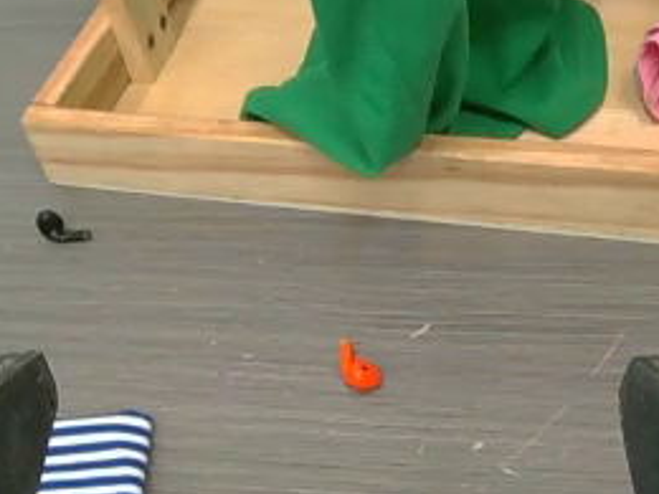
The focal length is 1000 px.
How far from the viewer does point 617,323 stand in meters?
0.485

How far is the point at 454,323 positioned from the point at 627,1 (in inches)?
10.90

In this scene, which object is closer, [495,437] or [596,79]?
[495,437]

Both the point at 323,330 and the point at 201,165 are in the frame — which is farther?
the point at 201,165

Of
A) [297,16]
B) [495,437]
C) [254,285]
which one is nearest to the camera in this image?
[495,437]

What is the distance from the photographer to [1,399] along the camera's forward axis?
5.20 inches

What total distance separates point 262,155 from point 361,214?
0.064 metres

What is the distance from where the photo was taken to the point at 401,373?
0.484 m

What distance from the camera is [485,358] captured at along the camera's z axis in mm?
483

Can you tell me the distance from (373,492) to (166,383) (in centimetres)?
12.3

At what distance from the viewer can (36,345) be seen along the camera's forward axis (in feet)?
1.734

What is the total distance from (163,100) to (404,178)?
19.7 centimetres

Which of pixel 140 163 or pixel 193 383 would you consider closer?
pixel 193 383

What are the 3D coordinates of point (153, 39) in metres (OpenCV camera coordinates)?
(-0.116, -0.137, 0.661)

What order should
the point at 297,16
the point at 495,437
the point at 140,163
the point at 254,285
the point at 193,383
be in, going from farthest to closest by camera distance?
the point at 297,16 > the point at 140,163 > the point at 254,285 > the point at 193,383 > the point at 495,437

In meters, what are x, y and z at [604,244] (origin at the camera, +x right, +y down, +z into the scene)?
(0.144, -0.001, 0.519)

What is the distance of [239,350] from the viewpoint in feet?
1.662

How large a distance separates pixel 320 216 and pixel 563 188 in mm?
137

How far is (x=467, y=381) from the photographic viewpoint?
0.475 metres

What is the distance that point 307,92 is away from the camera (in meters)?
0.533

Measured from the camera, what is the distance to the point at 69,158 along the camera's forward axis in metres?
0.589

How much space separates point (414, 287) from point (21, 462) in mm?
389

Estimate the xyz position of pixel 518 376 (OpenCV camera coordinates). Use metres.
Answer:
(0.090, 0.062, 0.473)
